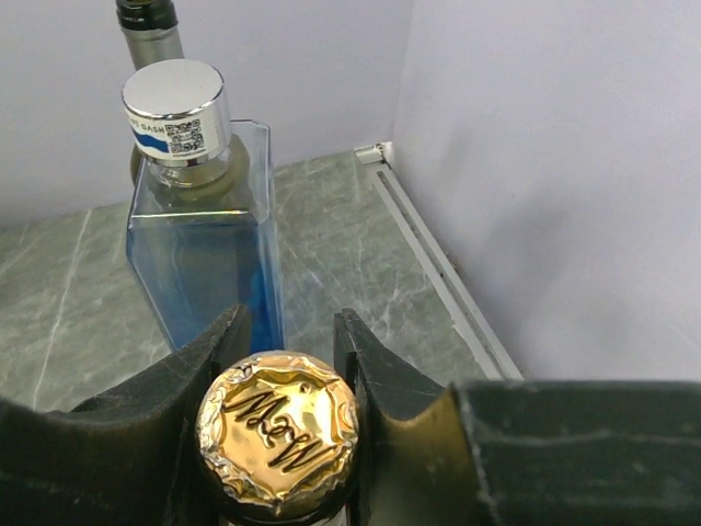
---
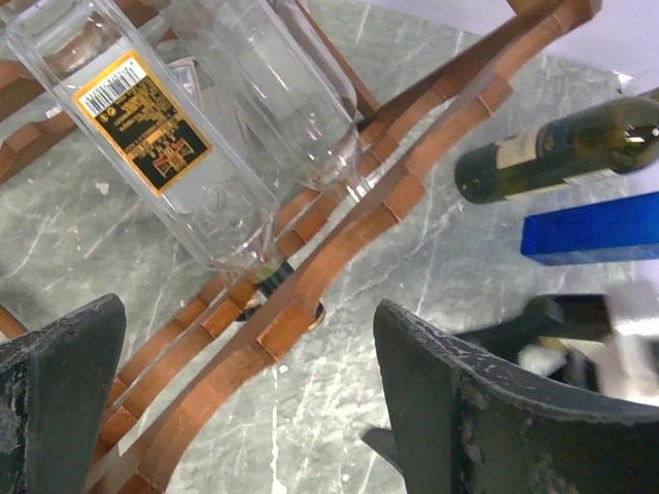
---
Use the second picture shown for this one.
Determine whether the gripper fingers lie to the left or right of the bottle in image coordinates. Left
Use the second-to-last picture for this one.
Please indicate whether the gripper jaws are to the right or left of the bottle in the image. Right
